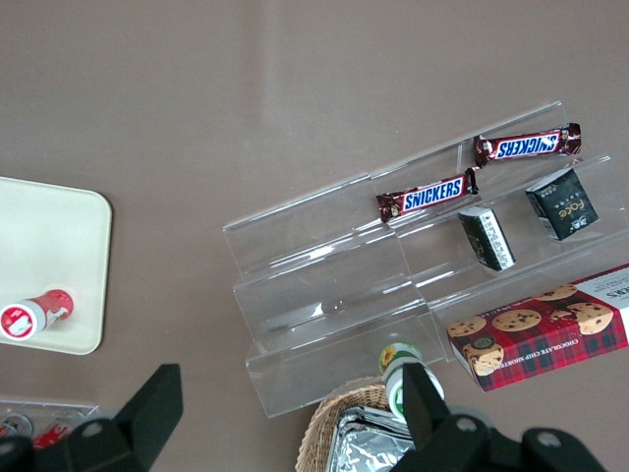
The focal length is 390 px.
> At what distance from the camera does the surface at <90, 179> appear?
approximately 57.9 centimeters
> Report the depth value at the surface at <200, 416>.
approximately 62.2 centimeters
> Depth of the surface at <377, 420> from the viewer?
approximately 53.9 centimeters
